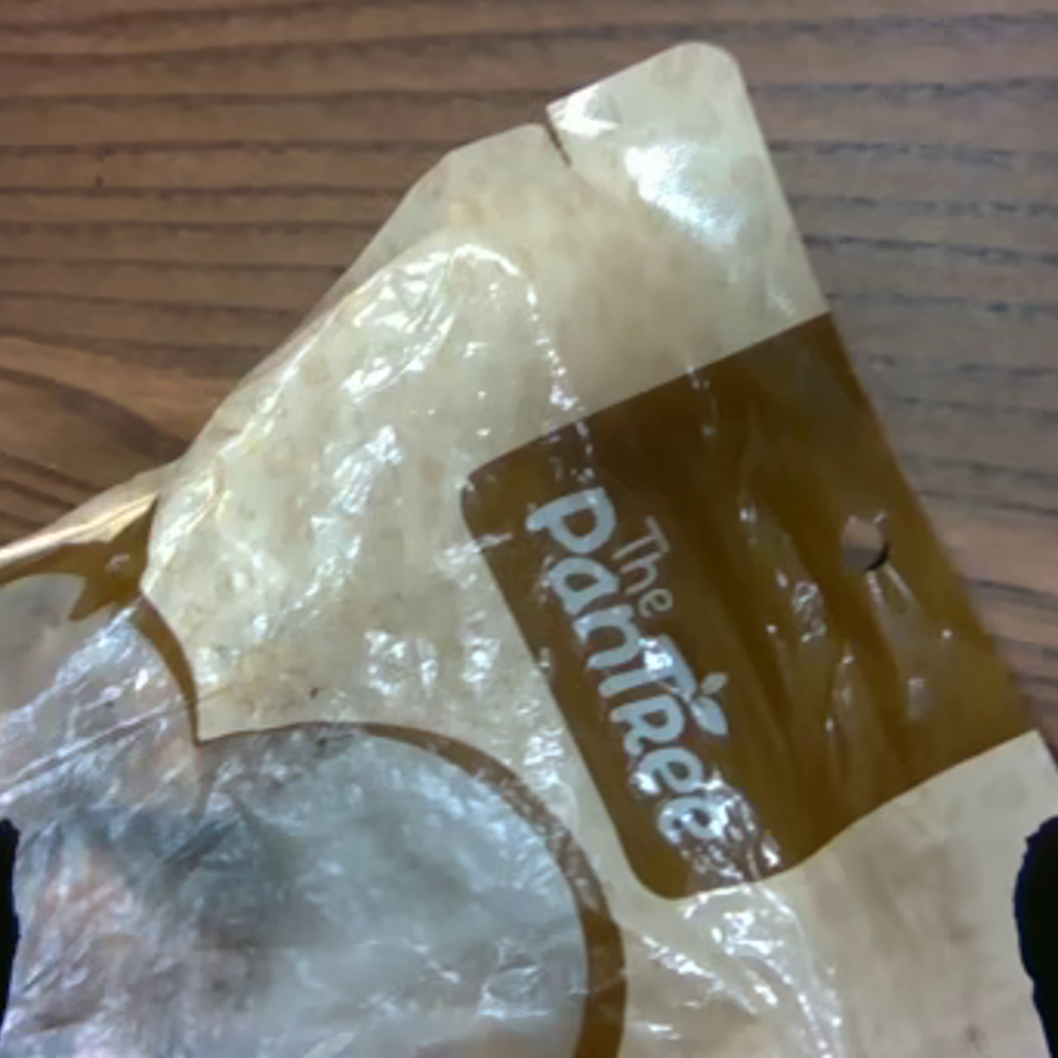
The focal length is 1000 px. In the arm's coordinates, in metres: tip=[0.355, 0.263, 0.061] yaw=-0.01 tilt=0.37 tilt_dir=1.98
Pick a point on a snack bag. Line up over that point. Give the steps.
Snack bag: pixel (476, 714)
Going straight down, the gripper lands at: (608, 677)
Offset right in the image ≈ -0.016 m
Offset up in the image ≈ 0.000 m
Image right, in the arm's axes = (cos(yaw), sin(yaw)) = (cos(-0.01), sin(-0.01)) = (1.000, -0.010)
Image up, in the arm's axes = (-sin(yaw), cos(yaw)) = (0.010, 1.000)
Move = offset right × image right + offset up × image up = -0.016 × (1.000, -0.010) + 0.000 × (0.010, 1.000) = (-0.016, 0.000) m
Goal = tip + move = (0.355, 0.263) + (-0.016, 0.000) = (0.339, 0.263) m
Length of the move = √((-0.016)² + 0.000²) = 0.016 m
Lined up before the move (within 0.02 m)? 0.016 < 0.02, so yes
